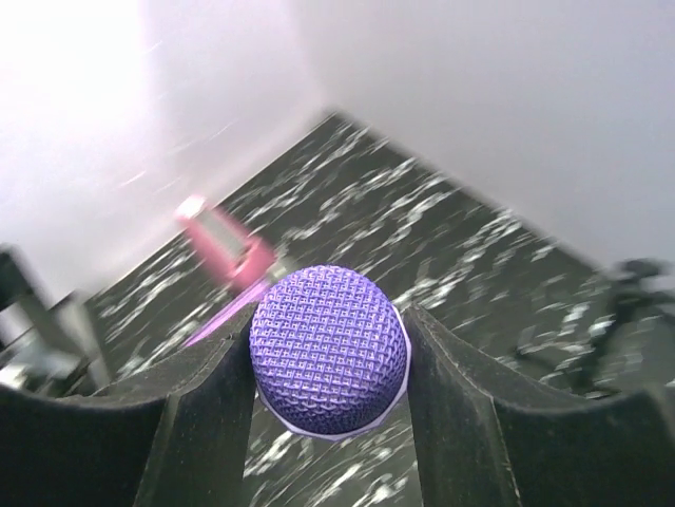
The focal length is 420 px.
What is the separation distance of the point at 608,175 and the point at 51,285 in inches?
40.62

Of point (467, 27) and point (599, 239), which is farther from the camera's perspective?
point (599, 239)

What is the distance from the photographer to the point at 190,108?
845 millimetres

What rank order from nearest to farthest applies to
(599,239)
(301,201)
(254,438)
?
1. (599,239)
2. (254,438)
3. (301,201)

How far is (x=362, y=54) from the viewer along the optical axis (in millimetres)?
762

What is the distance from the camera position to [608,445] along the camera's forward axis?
0.044 m

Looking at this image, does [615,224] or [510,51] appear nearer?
[510,51]

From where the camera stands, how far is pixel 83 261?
35.01 inches

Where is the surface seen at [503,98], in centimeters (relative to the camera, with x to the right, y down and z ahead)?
(22.5, -21.6, 55.8)

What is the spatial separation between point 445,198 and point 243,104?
1.599 feet

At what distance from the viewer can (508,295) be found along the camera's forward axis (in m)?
0.629

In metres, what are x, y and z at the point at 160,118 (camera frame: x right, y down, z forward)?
(-0.354, -0.277, 0.820)

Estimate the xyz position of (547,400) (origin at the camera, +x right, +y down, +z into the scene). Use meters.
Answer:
(0.033, 0.022, 0.064)

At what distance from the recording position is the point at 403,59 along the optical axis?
2.222ft

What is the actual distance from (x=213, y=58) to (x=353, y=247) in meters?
0.471

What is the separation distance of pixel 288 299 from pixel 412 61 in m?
0.639

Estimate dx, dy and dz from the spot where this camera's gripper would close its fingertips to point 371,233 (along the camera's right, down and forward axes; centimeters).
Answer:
(6.4, -6.4, 62.2)

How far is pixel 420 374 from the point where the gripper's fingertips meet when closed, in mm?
40

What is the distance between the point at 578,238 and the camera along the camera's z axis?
61.2 centimetres

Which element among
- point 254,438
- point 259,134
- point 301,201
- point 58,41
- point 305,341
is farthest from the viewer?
point 259,134

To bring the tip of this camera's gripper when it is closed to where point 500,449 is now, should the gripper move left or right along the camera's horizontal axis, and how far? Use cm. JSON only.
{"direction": "right", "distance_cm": 2.6}

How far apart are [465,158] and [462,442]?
69.7cm

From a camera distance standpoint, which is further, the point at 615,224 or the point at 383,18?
the point at 383,18

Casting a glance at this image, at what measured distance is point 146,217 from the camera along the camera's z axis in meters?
0.915

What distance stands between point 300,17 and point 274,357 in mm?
905

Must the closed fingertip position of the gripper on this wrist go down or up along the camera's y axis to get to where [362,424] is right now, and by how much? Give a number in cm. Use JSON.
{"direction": "down", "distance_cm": 2.7}

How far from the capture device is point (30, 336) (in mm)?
368
